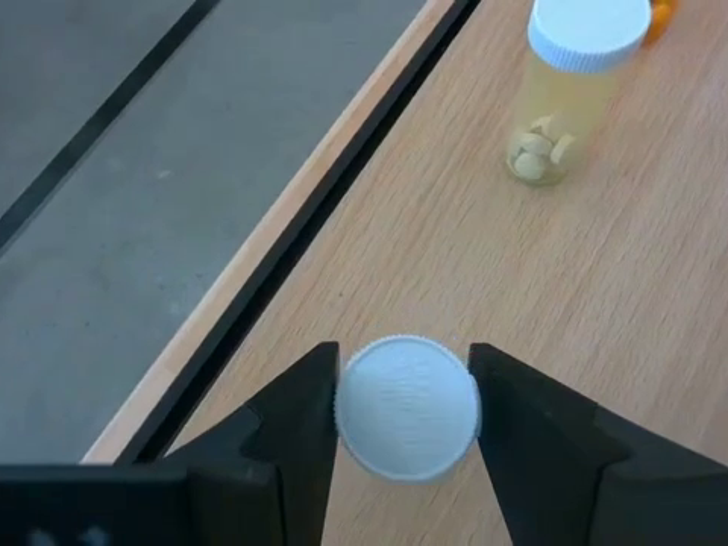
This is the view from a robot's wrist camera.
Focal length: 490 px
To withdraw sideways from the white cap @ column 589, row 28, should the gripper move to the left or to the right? Left.
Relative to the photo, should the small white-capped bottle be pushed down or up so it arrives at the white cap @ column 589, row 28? Up.
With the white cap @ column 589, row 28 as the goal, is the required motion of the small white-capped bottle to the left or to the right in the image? Right.
